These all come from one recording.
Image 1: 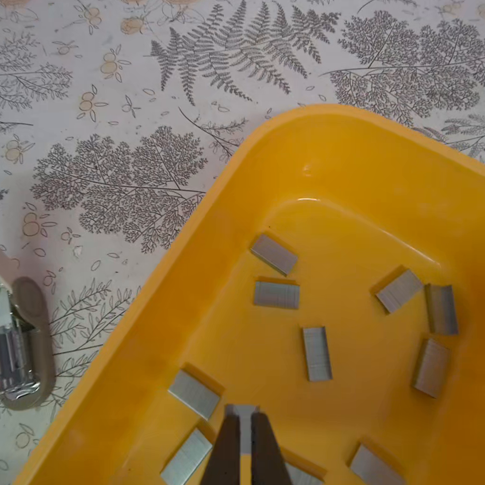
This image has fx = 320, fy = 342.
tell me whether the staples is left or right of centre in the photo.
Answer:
Right.
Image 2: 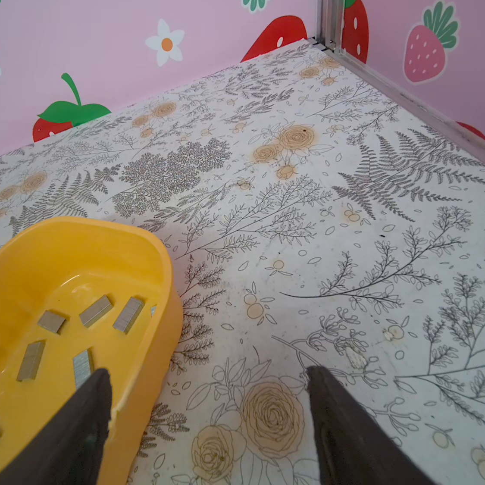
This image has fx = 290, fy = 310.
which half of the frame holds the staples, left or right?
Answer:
Left.
